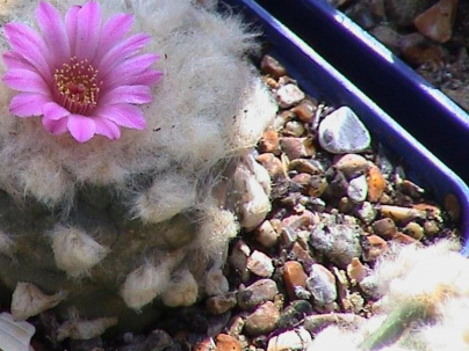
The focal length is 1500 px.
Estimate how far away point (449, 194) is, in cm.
31.2
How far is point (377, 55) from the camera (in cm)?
32.8
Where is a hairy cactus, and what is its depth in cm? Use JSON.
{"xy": [88, 137], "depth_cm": 25.6}
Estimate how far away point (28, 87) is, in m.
0.261
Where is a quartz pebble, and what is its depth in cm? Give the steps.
Pixel: (343, 132)
Edges: (319, 124), (370, 141)
Size in pixels = sqrt((370 - 319)**2 + (141 - 124)**2) = 54 px
Actual size ~ 1.1 cm
Distance = focal length * actual size / size in pixels = 1500 * 1.1 / 54 = 30.6 cm
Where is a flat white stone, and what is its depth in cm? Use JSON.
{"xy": [7, 334], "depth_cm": 28.7}
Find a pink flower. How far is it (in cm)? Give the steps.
Pixel: (79, 72)
Edges: (5, 52), (150, 95)
Size in pixels = sqrt((150 - 5)**2 + (95 - 52)**2) = 151 px
Actual size ~ 2.7 cm
Distance = focal length * actual size / size in pixels = 1500 * 2.7 / 151 = 26.8 cm
